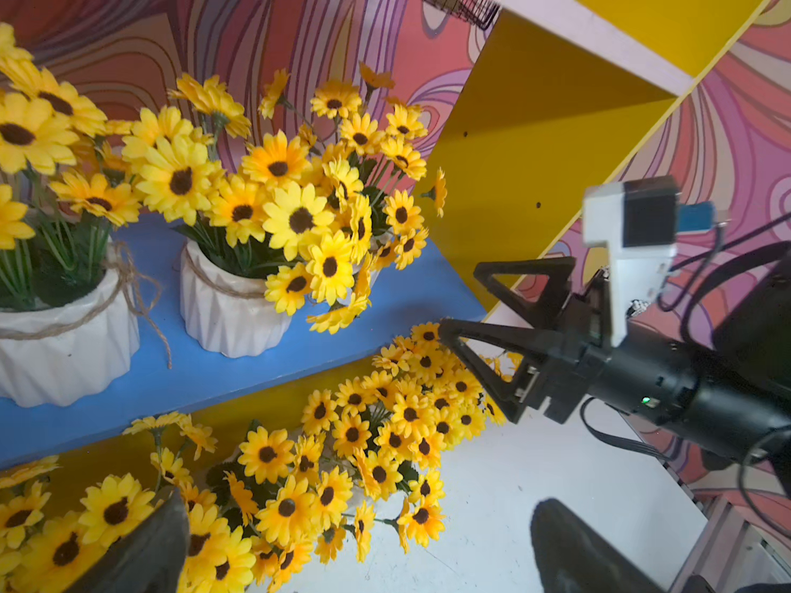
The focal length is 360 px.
Which way should the gripper move sideways to bump into the sunflower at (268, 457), left or right, from the camera's view?
left
If you push the sunflower toward the centre of the photo, on which side of it are you, right or left?
left
If the image were mirrored left to right before planning, on which side, left or right, would the white pot at (236, 326) appear?
right
